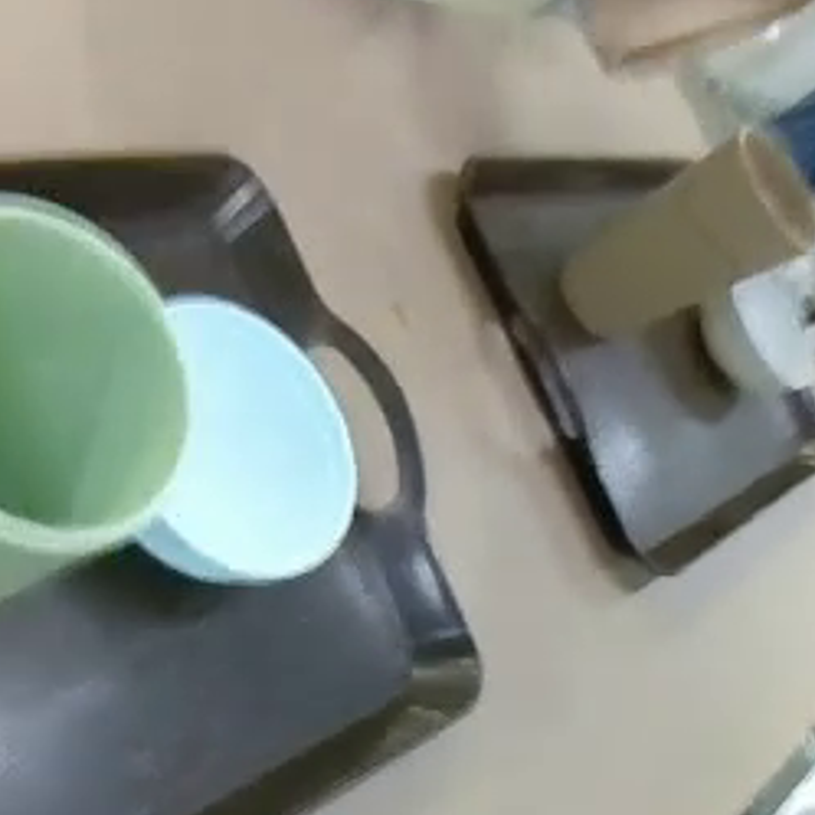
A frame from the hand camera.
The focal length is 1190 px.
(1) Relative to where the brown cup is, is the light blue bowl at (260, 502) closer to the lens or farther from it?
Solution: closer
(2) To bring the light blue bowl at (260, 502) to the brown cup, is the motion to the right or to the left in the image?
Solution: right
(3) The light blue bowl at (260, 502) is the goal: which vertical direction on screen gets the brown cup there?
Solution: down
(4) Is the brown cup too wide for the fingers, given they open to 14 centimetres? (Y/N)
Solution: N
